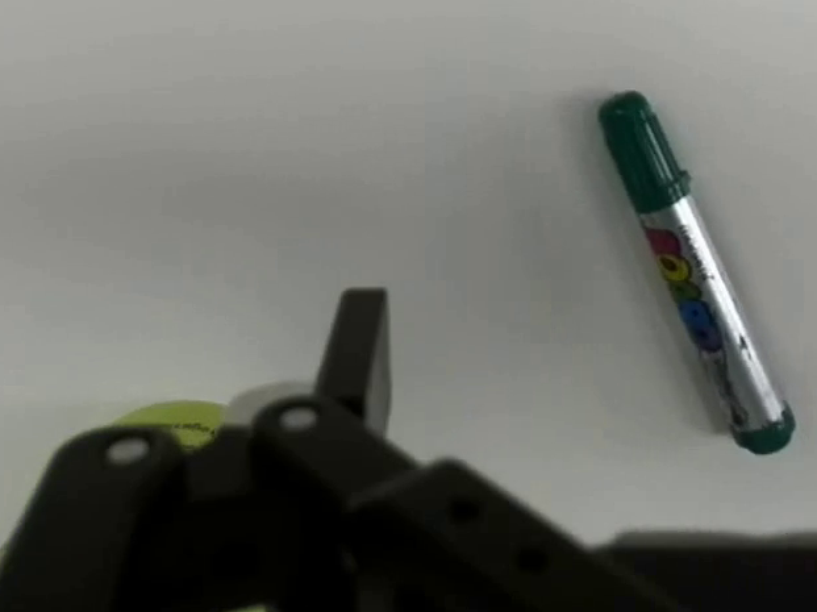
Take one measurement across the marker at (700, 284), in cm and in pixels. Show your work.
Actual span ≈ 12.2 cm
Edge pixels: (618, 95), (773, 451)
Span in the image = √((773 - 618)² + (451 - 95)²) = 388 px
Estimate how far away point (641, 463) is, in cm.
31.2
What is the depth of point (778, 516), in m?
0.318
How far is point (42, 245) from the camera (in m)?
0.292
